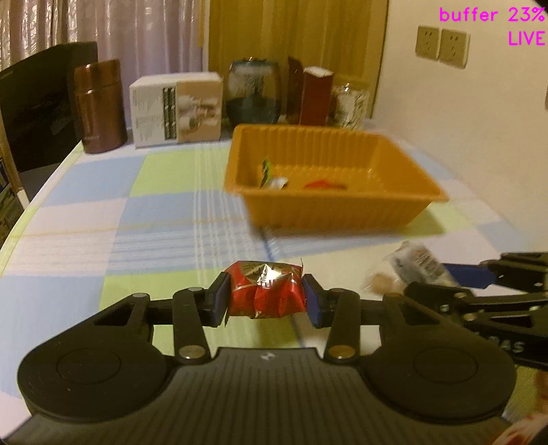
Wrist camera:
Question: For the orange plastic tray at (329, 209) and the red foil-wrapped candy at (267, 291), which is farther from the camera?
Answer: The orange plastic tray lies farther out.

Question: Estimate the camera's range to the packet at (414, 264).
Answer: Approximately 0.170 metres.

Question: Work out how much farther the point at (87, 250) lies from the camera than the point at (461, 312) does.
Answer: by 0.132 metres

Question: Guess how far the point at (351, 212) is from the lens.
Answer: Approximately 0.284 metres.

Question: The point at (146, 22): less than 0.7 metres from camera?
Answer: no

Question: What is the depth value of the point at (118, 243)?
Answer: The camera is 0.266 metres from the point at (118, 243).

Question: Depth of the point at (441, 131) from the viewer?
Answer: It's about 0.493 metres away.

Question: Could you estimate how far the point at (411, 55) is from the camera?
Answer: Estimated at 0.514 metres.

